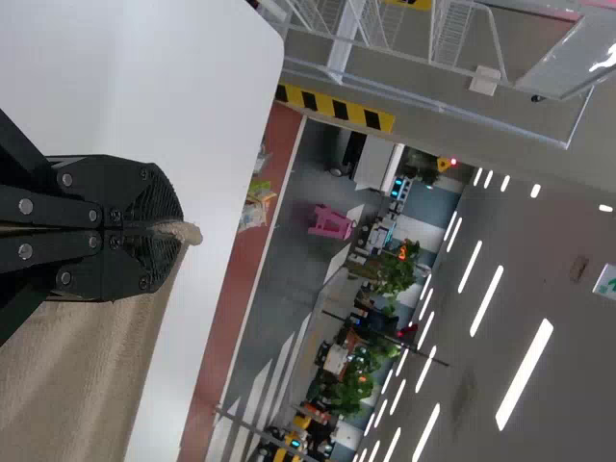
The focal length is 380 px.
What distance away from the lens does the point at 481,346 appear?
5.612m

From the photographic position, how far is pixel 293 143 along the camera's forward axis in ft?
9.988

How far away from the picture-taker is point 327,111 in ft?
6.992

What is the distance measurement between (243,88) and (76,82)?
23.7 centimetres

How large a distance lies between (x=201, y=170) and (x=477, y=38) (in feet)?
6.193

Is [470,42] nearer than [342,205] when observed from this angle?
Yes

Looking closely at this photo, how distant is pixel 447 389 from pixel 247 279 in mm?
5058

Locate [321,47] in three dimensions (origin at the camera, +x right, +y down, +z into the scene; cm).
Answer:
(8.0, -98.6, 206.4)

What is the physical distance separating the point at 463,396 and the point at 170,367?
19.758ft

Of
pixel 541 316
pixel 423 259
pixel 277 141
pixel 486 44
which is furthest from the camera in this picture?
pixel 423 259

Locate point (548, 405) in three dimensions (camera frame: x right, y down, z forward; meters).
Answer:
(2.071, 1.537, 3.218)

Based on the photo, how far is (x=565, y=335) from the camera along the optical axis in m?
3.358

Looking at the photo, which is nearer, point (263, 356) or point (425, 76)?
point (425, 76)

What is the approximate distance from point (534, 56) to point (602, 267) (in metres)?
2.311

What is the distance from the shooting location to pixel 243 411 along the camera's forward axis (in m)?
4.653

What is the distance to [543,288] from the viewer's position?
4213 mm

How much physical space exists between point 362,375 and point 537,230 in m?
7.756

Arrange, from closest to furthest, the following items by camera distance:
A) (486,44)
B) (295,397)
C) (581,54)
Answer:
(581,54) < (486,44) < (295,397)

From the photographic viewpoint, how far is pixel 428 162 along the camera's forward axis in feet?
42.874

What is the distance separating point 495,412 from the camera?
4.232 meters

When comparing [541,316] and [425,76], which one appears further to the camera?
[541,316]

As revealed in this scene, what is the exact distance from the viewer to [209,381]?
124.23 inches

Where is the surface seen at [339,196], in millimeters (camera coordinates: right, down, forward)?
(466, -445, 5537)
